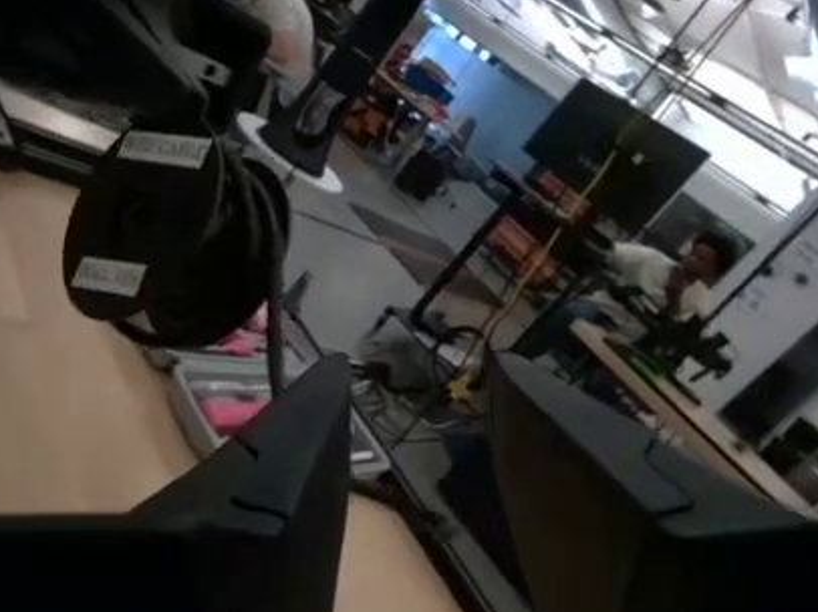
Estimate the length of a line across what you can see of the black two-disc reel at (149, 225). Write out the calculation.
Actual size ≈ 6.4 cm
Opposite edges: (80, 191), (268, 285)
Size in pixels = √((268 - 80)² + (285 - 191)²) = 210 px
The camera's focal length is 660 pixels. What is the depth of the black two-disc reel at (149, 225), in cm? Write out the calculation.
Distance from the camera = focal length × actual size / size in pixels = 660 × 6.4 / 210 = 20.1 cm
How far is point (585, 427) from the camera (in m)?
0.076
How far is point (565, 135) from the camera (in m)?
2.981
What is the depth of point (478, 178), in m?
5.494
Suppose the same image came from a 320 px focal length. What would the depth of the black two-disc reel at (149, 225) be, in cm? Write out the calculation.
Distance from the camera = focal length × actual size / size in pixels = 320 × 6.4 / 210 = 9.8 cm
